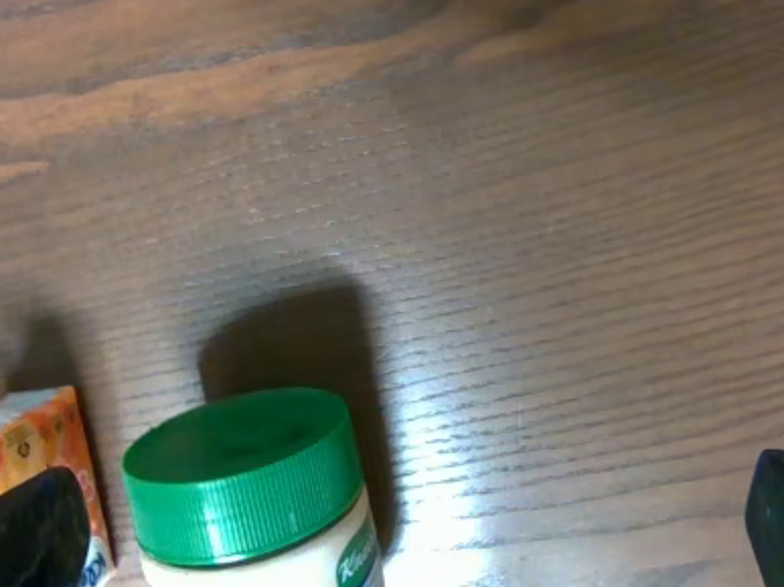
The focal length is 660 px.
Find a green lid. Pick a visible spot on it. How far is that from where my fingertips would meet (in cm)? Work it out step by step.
Where the fingertips would meet: at (401, 519), depth ≈ 9.5 cm
Green lid: at (244, 476), depth ≈ 16.1 cm
Ahead = object depth - fingertip depth = 16.1 - 9.5 = 6.6 cm
Right of the fingertips ≈ -3.9 cm
Down from the fingertips ≈ 1.4 cm
Straight-line distance = √(ahead² + right² + down²) = √(6.6² + (-3.9)² + 1.4²) = 7.8 cm
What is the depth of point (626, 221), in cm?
20.5
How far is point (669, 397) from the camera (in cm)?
21.4
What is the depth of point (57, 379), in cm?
22.9
